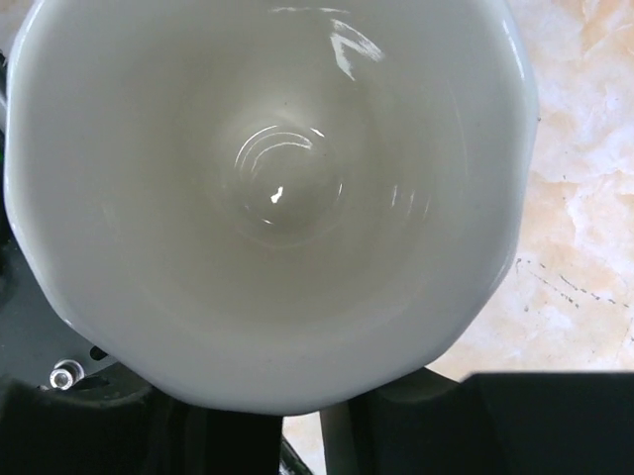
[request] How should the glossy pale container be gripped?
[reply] Gently, by the rim or sides
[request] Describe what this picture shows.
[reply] A view down into an empty, glossy pale cup or bowl with a wavy rim, above black gripper parts and a peach and white marbled surface.
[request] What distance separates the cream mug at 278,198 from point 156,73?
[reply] 0.053 metres
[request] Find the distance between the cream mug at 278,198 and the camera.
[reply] 0.126 metres
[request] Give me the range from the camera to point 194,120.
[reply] 0.099 metres
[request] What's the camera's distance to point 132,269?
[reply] 0.074 metres
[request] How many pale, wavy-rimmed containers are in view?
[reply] Just one
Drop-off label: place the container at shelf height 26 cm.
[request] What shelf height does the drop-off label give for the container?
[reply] 26 cm
